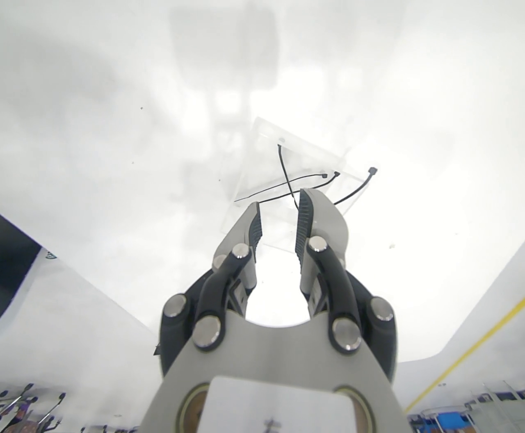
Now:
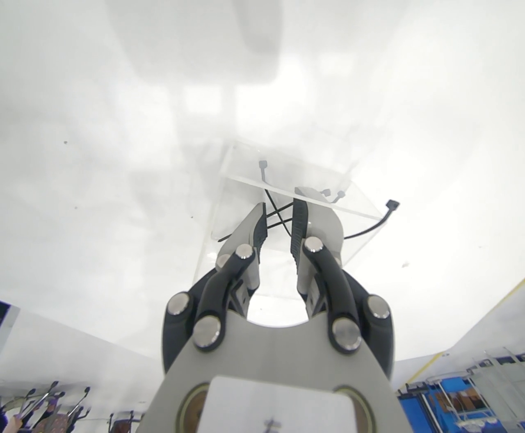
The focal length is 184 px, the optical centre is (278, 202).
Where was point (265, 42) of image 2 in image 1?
[291, 56]
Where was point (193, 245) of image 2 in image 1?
[215, 209]
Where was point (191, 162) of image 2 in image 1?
[228, 136]
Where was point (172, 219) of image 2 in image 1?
[203, 184]
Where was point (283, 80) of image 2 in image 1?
[300, 81]
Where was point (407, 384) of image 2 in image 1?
hidden
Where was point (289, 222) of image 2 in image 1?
[297, 194]
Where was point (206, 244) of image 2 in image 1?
[226, 210]
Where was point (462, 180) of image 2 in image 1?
[432, 169]
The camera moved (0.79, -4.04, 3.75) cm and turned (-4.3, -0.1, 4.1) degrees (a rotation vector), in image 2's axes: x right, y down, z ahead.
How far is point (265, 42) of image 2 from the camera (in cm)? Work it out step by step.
Same point in image 1: (291, 56)
Lens distortion: small
Without the rotation = (291, 56) rotated by (4.3, 0.1, -4.1) degrees = (281, 31)
Disparity in x = 281 − 265 = 16 px
Pixels from centre = 281 − 278 = 3 px
Depth = (focal length × move right − pixels from centre × move ahead) / disparity = (184 × 0.79 − 3 × 3.75) / 16 = (145.36 − 11.25) / 16 = 134.11 / 16 = 8.4 cm
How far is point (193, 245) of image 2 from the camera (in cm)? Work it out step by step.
Same point in image 1: (215, 209)
Lens distortion: small
Without the rotation = (215, 209) rotated by (4.3, 0.1, -4.1) degrees = (216, 200)
Disparity in y = 200 − 245 = -45 px
Pixels from centre = 200 − 202 = -2 px
Depth = (focal length × move down − pixels from centre × move ahead) / disparity = (184 × (-4.04) − (-2) × 3.75) / (-45) = (-743.36 − (-7.5)) / (-45) = -735.86 / (-45) = 16.4 cm
